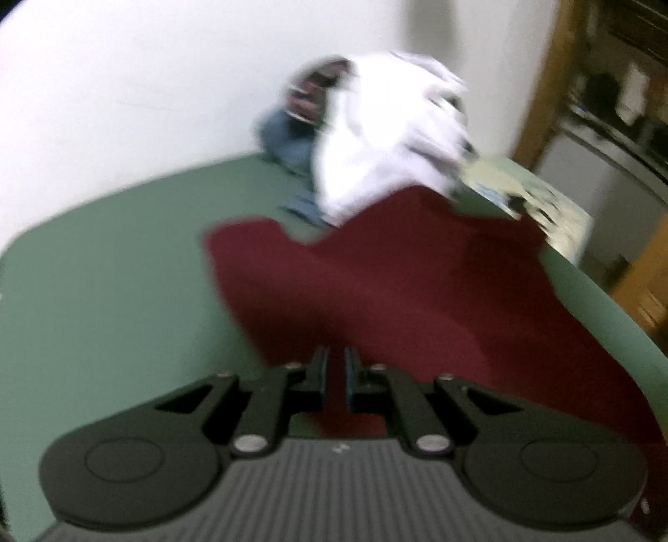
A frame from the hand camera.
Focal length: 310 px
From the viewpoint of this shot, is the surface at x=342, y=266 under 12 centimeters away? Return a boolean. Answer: false
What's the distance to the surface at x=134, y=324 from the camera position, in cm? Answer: about 22.7 centimeters
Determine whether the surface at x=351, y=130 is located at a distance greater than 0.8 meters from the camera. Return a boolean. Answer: false
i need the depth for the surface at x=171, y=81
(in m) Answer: about 0.339 meters
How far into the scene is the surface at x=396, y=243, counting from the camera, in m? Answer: about 0.318 meters
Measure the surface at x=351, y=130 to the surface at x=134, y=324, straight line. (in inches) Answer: about 12.5 inches
